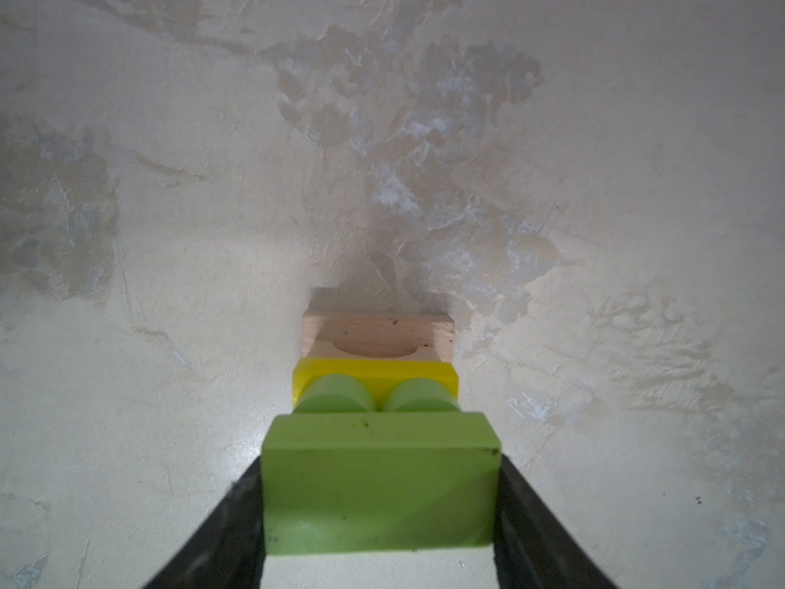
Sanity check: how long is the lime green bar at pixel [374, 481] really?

approximately 5.9 cm

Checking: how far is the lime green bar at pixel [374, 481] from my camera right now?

approximately 8.2 cm

